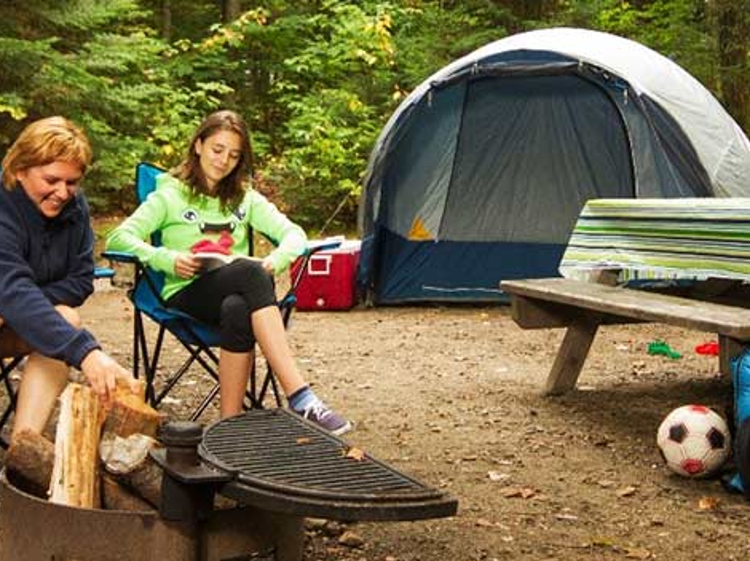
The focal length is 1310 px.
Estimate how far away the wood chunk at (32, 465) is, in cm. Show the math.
Edges: (33, 434), (33, 494)
Real size ≈ 12.0 cm
Apparent size = 494 − 434 = 60 px
Depth = focal length × real size ÷ apparent size = 1310 × 12.0 ÷ 60 = 262.0 cm
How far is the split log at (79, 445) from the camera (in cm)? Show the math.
Edges: (78, 383), (73, 507)
Real size ≈ 23.5 cm
Apparent size = √((78 − 73)² + (507 − 383)²) = 124 px
Depth = focal length × real size ÷ apparent size = 1310 × 23.5 ÷ 124 = 248.3 cm
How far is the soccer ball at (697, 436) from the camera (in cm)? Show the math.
Edges: (655, 441), (730, 441)
Real size ≈ 19.8 cm
Apparent size = 730 − 655 = 75 px
Depth = focal length × real size ÷ apparent size = 1310 × 19.8 ÷ 75 = 345.8 cm
